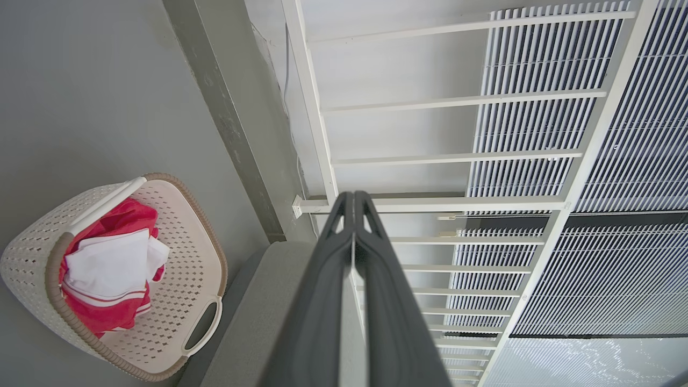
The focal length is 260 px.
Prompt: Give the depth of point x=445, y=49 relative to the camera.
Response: Its depth is about 0.864 m.

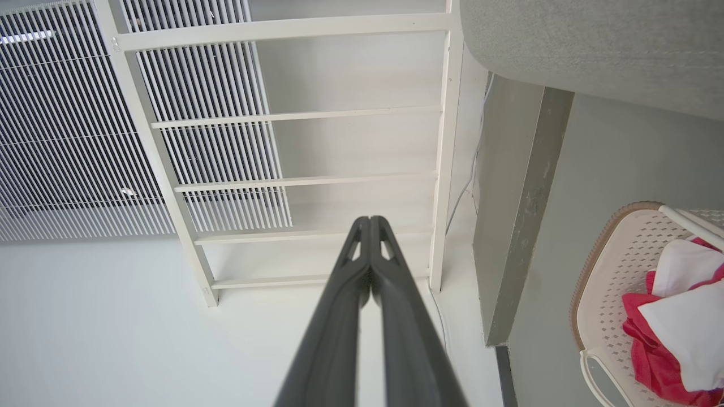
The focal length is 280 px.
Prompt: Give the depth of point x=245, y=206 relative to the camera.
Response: Its depth is about 0.979 m.

